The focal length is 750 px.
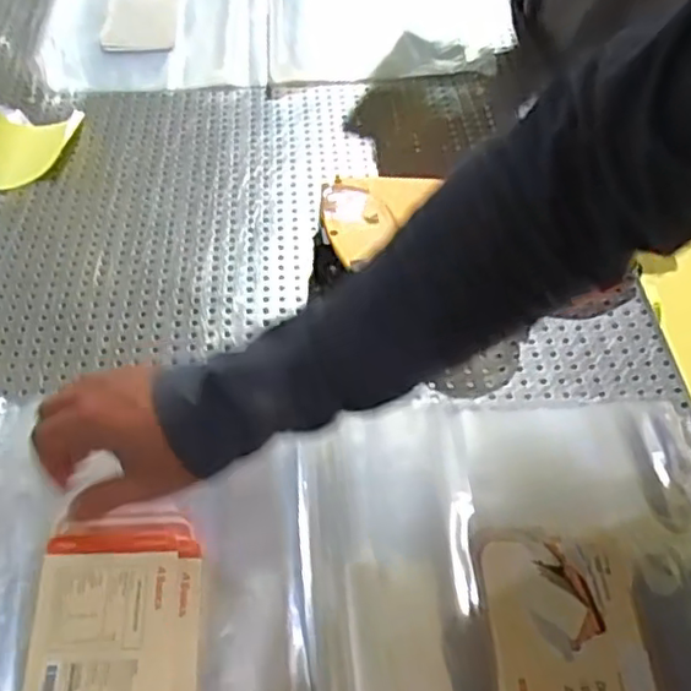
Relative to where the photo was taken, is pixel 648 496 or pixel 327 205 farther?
pixel 327 205

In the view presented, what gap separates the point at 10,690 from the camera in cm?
42.4

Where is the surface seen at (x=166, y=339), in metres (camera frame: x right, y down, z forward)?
(-0.145, -0.005, 0.596)

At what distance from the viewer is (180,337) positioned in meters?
0.599

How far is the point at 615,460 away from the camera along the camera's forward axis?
0.532m

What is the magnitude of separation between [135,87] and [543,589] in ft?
2.360

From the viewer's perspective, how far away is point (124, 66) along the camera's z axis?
0.877 meters

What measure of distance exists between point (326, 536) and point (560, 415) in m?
0.194

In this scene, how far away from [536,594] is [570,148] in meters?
0.269

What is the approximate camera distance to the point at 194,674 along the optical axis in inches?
17.22

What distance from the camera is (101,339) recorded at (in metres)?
0.590

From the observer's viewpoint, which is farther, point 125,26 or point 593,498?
point 125,26

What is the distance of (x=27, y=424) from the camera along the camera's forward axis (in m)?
0.518

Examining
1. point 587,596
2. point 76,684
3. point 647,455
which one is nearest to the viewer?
point 76,684

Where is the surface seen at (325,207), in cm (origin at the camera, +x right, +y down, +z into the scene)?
(-1.8, -11.5, 62.3)

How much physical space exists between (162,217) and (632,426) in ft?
1.460

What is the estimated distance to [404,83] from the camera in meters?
0.832

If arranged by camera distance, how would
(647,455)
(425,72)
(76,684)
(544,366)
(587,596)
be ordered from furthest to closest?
(425,72) > (544,366) > (647,455) > (587,596) > (76,684)

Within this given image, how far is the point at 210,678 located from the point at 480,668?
0.159 metres

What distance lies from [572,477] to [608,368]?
0.111 meters

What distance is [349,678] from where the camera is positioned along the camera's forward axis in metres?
0.455

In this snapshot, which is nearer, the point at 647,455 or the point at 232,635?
the point at 232,635

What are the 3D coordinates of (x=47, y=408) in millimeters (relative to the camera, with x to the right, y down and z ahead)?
(-181, 38, 444)
